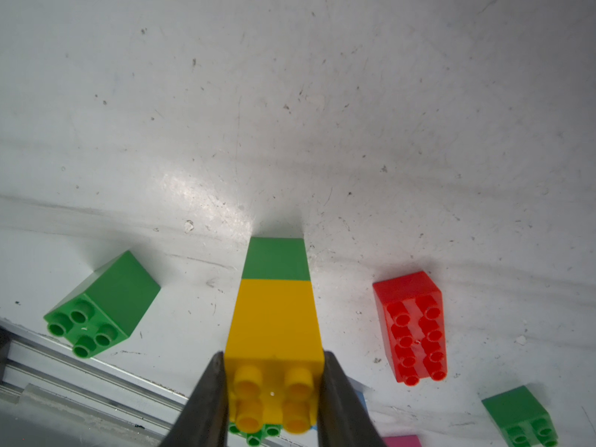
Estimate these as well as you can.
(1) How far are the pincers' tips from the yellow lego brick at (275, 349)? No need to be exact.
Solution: 1cm
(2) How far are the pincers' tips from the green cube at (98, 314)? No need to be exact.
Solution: 9cm
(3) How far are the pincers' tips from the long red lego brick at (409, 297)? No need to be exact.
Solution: 9cm
